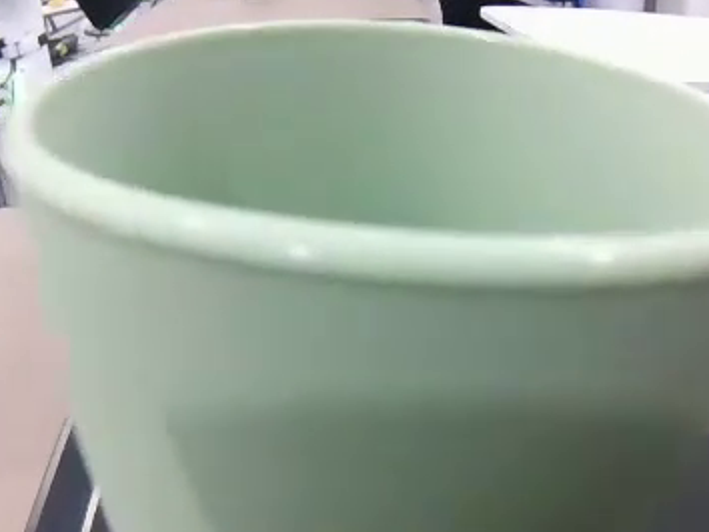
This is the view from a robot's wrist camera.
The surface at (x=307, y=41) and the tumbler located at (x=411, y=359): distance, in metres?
0.08 metres
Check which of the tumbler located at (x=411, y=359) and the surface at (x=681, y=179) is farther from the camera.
the surface at (x=681, y=179)
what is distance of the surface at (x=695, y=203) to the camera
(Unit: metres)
0.09 metres
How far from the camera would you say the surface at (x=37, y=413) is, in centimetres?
29 centimetres
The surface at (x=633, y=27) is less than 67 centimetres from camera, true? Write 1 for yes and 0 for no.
0
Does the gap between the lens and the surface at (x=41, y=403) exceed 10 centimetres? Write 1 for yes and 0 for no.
1
